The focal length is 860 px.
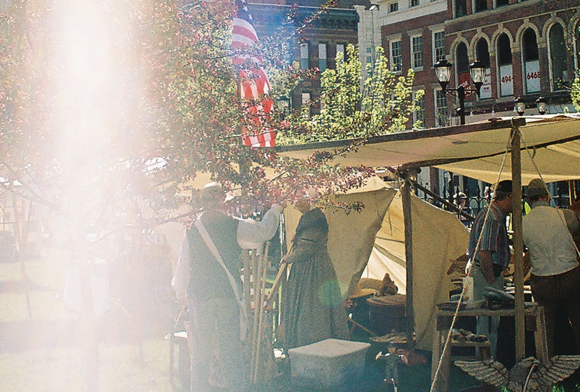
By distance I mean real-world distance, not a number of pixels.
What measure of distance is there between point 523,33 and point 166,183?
35.7 meters

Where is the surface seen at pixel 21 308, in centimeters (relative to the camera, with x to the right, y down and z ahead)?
(-463, 191, 1511)

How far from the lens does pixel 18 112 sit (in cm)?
570

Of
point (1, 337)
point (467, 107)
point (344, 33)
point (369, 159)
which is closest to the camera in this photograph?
point (369, 159)

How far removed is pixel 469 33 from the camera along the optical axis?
139 ft

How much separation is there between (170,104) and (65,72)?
0.74 metres

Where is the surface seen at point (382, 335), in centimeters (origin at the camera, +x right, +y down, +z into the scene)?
(115, 172, 1078)

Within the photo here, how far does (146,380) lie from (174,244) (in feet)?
15.9

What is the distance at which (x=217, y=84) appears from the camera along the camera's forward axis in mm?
6284

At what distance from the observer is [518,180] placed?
6.88 m

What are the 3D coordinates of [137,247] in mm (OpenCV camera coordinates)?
(-1981, 652, 11289)

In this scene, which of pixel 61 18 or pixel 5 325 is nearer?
pixel 61 18

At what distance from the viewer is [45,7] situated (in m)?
5.88

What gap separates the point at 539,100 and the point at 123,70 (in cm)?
3215

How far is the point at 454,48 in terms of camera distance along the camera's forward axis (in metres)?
43.3

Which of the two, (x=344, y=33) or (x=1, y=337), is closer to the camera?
(x=1, y=337)

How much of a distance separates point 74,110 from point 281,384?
4.22 meters

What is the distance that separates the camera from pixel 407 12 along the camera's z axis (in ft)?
155

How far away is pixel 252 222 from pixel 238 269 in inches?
18.2

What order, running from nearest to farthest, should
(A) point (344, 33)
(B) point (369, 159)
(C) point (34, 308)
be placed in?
(B) point (369, 159), (C) point (34, 308), (A) point (344, 33)

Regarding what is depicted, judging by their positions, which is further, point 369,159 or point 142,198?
point 369,159

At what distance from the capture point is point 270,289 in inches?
377

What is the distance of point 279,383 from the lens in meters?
8.97
